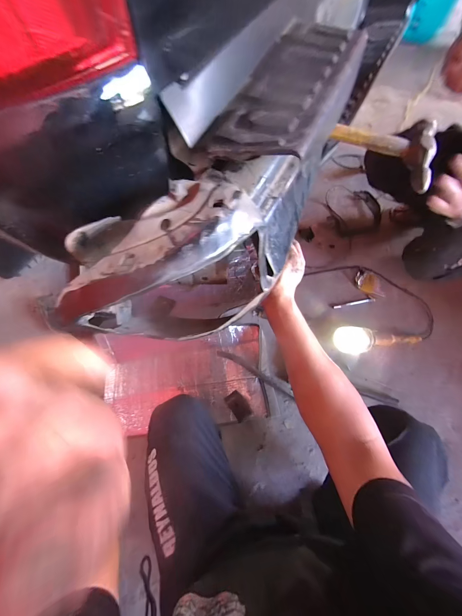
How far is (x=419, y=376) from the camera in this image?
79.3 cm

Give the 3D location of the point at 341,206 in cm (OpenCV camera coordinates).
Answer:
(50.9, -46.8, 111.7)

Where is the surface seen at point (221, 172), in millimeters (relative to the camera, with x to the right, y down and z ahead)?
(-12, -166, 296)

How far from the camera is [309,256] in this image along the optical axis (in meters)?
1.05

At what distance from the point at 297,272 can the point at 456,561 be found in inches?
13.75

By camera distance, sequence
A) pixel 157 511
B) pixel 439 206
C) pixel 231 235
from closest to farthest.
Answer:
pixel 231 235 → pixel 439 206 → pixel 157 511

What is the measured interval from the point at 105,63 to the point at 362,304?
978mm

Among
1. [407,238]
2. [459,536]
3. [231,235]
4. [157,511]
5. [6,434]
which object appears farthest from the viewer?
[407,238]

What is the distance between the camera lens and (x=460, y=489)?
670mm

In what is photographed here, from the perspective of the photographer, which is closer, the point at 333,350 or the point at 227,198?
the point at 227,198

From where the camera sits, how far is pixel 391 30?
2.227 feet

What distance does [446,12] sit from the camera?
1.36 m

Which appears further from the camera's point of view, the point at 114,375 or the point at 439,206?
the point at 114,375

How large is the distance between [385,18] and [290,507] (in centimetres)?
128.7

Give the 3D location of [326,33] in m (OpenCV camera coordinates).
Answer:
(0.143, -0.410, 0.362)

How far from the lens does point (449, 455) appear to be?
697 millimetres

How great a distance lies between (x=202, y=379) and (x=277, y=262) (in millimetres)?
604

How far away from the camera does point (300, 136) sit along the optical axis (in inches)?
8.72

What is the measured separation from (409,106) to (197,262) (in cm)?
187.8

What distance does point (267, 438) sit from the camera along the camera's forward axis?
29.83 inches

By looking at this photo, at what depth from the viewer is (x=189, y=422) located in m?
0.54

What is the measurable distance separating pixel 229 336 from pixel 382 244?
77.2 centimetres
